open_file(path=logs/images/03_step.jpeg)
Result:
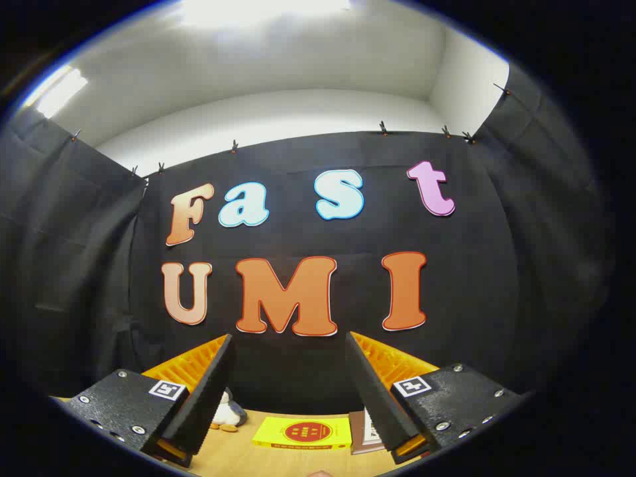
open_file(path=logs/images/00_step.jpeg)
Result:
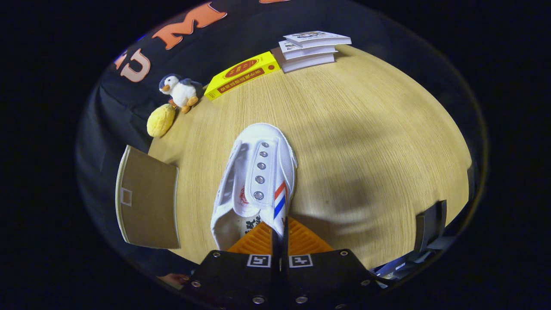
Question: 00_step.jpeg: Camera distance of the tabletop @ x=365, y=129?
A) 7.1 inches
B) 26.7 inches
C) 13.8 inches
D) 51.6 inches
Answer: A)

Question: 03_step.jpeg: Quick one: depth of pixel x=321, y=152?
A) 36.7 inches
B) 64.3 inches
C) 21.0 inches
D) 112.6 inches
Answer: A)

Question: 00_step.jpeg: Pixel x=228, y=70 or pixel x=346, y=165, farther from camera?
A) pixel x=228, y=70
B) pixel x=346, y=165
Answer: A)

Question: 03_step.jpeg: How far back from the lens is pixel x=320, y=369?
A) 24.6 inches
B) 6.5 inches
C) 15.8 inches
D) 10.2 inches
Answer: A)

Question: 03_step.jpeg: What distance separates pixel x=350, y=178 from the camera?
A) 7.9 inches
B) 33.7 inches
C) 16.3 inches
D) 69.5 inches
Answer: B)

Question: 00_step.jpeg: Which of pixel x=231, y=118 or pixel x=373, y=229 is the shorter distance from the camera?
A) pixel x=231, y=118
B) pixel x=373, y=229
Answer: B)

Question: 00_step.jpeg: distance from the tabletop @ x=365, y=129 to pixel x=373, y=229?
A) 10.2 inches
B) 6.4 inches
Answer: B)

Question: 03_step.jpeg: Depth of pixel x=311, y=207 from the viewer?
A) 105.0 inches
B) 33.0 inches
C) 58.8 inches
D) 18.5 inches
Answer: B)

